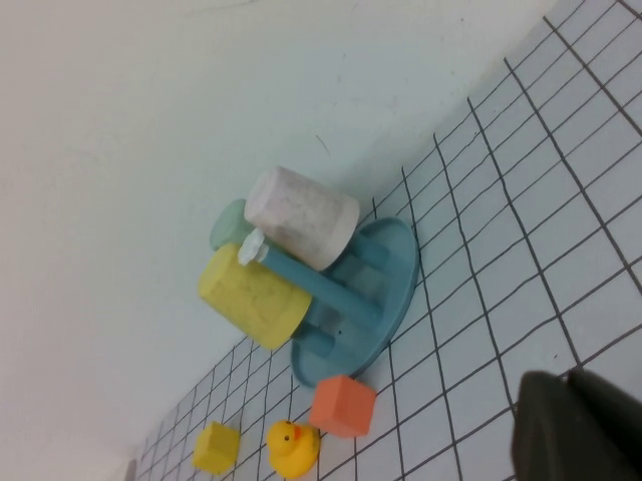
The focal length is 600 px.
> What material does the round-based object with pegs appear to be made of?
It appears to be made of plastic.
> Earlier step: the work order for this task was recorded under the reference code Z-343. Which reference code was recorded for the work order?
Z-343
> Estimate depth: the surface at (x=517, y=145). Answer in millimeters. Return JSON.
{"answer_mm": 438}
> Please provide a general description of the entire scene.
The tilted view shows a pale surface marked with a grid of dark lines, beside a plain light-coloured background. A blue-grey round-based object with pegs holds a white cup-like object, a yellow one and a greenish one. Nearby are an orange-red block, a small yellow duck and a yellow block, and a dark blurred shape appears at the lower right.
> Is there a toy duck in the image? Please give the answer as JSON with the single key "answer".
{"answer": "yes"}
